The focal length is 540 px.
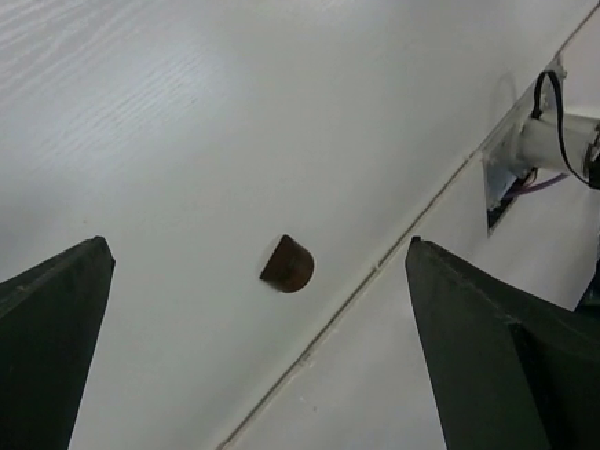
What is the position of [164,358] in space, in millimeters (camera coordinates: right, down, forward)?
(-82, 80, 330)

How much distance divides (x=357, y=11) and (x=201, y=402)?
28.4 centimetres

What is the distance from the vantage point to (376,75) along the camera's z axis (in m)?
0.397

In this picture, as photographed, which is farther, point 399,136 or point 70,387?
point 399,136

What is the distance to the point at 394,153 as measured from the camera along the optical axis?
1.468ft

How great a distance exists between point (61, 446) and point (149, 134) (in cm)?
18.2

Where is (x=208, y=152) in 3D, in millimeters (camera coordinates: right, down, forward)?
(-52, -42, 304)

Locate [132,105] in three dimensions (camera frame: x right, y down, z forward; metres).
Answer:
(-0.083, -0.059, 0.260)

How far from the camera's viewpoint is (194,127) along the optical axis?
292mm

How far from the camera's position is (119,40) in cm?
24.4

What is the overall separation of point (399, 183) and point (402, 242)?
59 mm

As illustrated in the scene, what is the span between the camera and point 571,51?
67.1cm

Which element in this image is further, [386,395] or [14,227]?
[386,395]

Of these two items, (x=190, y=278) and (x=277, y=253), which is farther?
(x=277, y=253)

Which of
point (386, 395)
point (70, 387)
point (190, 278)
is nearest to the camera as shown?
point (70, 387)

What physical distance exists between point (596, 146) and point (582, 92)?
229mm

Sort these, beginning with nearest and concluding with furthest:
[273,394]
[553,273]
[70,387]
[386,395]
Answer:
[70,387] → [273,394] → [386,395] → [553,273]

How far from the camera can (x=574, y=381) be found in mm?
69

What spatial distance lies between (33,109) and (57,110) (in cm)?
1.0

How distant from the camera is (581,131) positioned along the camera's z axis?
567mm

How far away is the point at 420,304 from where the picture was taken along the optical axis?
0.465ft

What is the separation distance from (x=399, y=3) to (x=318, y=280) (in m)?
0.218

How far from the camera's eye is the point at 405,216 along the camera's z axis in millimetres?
493
